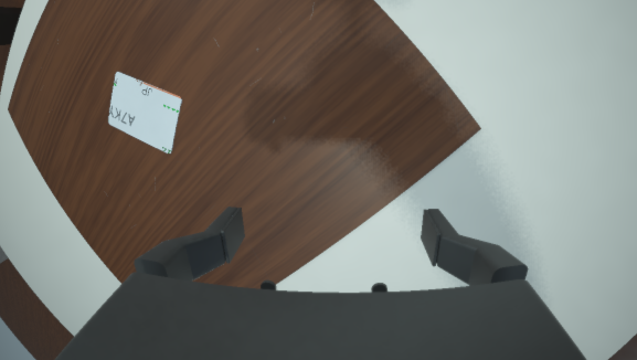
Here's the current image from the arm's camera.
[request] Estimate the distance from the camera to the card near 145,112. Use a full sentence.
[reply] Seen from the camera, the card near 145,112 lies at a depth of 10.3 inches.
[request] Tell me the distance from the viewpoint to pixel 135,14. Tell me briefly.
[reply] The depth at pixel 135,14 is 9.2 inches.
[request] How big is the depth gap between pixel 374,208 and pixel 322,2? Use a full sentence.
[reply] The offset in depth of pixel 374,208 relative to pixel 322,2 is 1.8 inches.
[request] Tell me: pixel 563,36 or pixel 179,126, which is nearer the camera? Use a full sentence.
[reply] Pixel 563,36 and pixel 179,126 differ in depth, and the closer of them is pixel 563,36.
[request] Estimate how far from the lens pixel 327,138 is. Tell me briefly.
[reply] Looking through the camera, pixel 327,138 is about 9.5 inches away.
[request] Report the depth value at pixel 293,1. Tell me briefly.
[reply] The camera is separated from pixel 293,1 by 8.3 inches.
